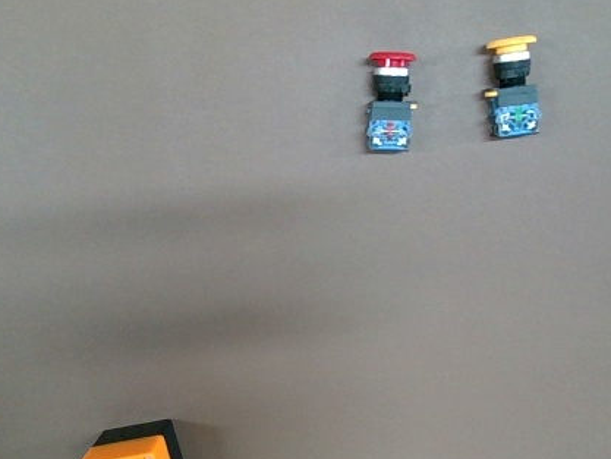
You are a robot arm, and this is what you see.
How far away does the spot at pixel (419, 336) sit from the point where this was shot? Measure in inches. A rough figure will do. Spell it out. twenty-one inches
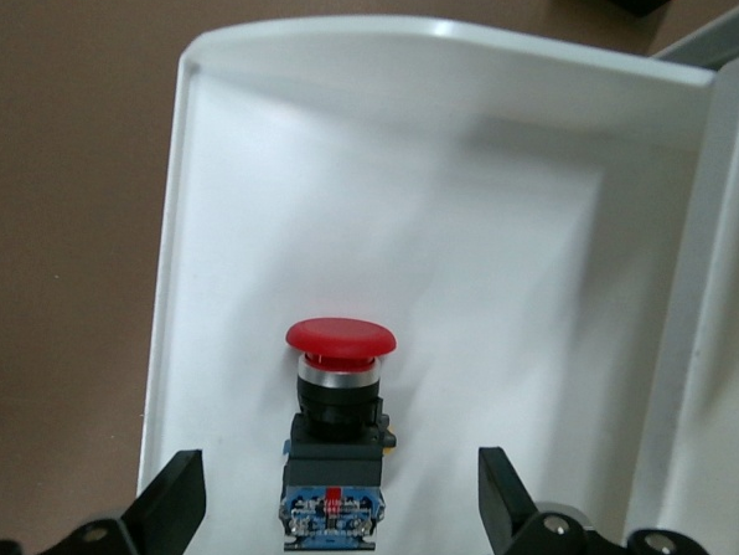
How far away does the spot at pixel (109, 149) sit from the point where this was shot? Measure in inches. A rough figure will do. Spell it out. twelve inches
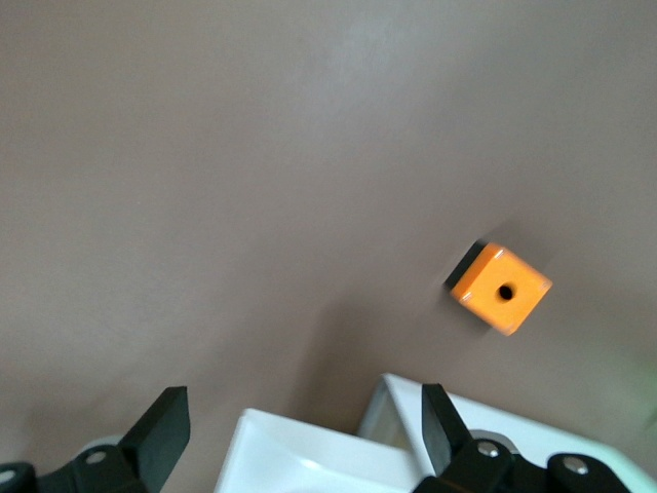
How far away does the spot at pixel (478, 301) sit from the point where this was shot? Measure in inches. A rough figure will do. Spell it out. eighteen inches
